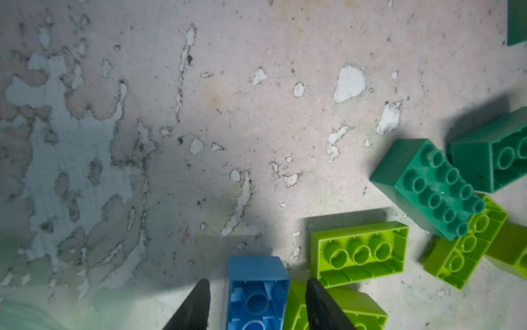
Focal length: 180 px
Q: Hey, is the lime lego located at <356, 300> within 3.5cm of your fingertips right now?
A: No.
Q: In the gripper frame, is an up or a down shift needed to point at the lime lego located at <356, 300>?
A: Down.
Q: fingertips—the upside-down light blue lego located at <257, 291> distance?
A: roughly 3mm
